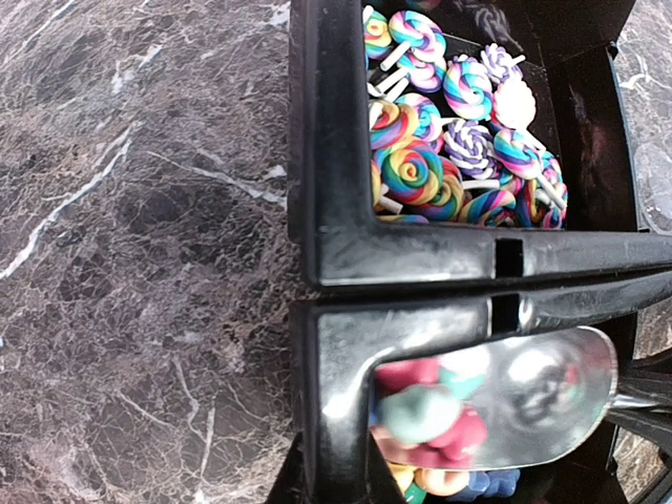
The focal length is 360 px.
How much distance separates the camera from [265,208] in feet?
0.613

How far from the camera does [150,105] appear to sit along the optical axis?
18.9 cm

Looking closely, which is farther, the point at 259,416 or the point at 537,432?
the point at 259,416

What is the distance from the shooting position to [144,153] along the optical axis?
0.186m

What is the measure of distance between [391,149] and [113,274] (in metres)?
0.161

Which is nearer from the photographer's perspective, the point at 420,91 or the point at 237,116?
the point at 420,91

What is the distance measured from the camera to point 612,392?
100mm

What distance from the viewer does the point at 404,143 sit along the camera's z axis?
0.120m

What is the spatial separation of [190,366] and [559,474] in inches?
7.93

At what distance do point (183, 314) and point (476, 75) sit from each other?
182mm

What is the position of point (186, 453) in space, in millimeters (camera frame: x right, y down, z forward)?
(-79, 112, 171)

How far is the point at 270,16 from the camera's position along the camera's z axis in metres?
0.199

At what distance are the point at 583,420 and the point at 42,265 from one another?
290mm

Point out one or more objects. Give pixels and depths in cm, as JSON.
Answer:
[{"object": "scoop", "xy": [525, 404], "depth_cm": 11.2}]

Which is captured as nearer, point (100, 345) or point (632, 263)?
point (632, 263)

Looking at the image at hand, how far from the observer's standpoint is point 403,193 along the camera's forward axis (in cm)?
11.9

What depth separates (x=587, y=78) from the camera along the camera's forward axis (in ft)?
0.451

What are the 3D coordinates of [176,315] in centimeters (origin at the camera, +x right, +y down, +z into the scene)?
(-8.0, 3.3, 17.9)
